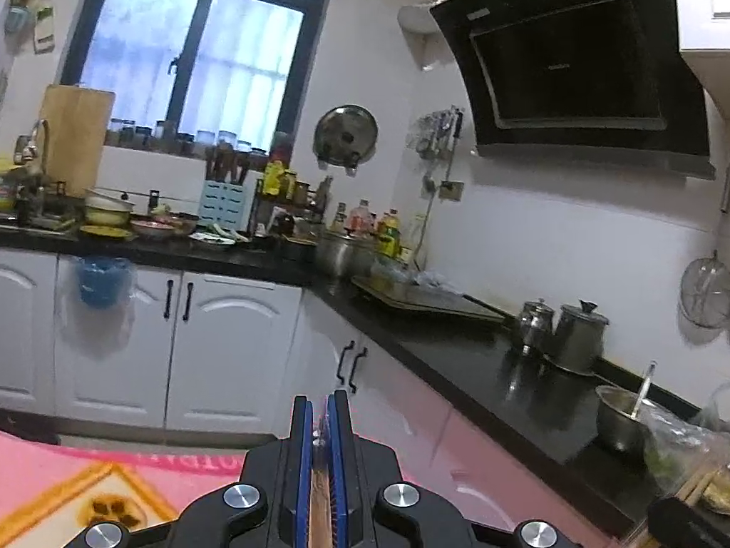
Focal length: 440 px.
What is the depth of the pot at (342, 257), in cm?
155.9
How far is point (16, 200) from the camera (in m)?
1.267
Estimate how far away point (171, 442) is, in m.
1.513
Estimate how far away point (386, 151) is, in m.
2.011
